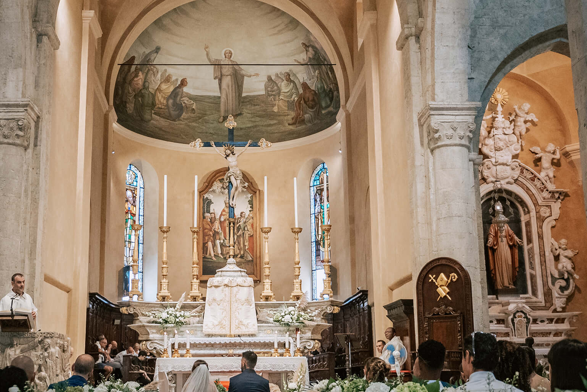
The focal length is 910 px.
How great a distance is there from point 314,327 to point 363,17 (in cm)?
777

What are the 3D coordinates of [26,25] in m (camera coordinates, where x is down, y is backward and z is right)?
(-2.39, -12.51, -3.75)

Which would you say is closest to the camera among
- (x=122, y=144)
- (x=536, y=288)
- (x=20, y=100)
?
(x=20, y=100)

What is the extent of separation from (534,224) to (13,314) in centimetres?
1269

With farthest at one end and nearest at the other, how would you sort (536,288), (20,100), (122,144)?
(122,144)
(536,288)
(20,100)

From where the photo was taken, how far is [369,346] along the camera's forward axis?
1794 centimetres

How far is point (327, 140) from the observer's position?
2514cm

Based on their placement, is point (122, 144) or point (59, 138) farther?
point (122, 144)

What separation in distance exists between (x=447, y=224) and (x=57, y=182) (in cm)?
620

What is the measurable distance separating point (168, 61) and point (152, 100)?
118cm

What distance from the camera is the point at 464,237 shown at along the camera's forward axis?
40.8 feet

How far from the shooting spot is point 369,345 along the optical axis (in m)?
17.9

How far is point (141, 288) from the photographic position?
2511 centimetres

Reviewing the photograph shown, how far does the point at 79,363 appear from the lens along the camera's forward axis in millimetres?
7136

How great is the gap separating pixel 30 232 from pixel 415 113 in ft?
18.8

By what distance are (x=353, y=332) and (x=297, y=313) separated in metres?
3.16

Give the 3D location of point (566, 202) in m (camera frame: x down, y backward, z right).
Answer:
(0.13, -20.07, 5.83)

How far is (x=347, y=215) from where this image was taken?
22763 mm

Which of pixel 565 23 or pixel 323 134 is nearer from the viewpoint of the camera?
pixel 565 23

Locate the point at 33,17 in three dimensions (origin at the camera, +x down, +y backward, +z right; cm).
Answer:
(-256, -1284, -374)

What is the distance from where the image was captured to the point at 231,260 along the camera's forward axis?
57.2ft

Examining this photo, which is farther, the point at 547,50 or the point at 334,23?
the point at 334,23

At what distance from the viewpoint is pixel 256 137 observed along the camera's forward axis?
2619cm
